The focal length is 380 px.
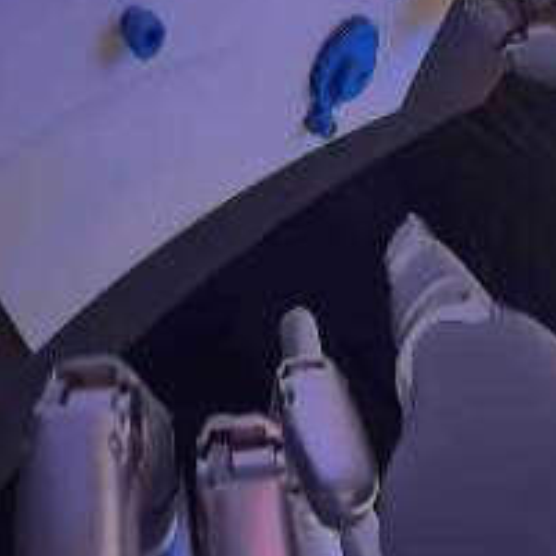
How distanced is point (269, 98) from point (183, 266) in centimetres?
13.1

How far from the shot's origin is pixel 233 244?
0.359m

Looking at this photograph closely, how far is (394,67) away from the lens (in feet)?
1.108

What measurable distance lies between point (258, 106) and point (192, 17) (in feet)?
0.289

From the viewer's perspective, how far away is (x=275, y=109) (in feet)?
0.852

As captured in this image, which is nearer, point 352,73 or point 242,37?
point 242,37

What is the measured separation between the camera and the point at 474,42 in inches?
17.10

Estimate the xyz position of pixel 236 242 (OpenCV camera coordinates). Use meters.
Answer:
(-0.039, -0.027, 0.361)

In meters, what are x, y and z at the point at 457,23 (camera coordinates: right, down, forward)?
(0.177, -0.237, 0.359)

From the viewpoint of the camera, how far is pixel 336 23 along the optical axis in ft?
0.775

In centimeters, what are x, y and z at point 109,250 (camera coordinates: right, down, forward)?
(-9.9, -1.6, 21.8)

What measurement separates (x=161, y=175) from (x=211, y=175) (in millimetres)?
45

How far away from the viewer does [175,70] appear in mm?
174

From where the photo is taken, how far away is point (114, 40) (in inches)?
5.30

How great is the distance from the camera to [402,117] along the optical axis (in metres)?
0.458

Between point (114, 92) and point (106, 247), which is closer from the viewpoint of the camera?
point (114, 92)

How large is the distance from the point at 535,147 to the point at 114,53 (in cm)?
173.2

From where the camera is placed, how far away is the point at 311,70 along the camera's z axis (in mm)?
255

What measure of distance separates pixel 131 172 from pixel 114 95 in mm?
45

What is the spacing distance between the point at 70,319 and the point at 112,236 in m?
0.056
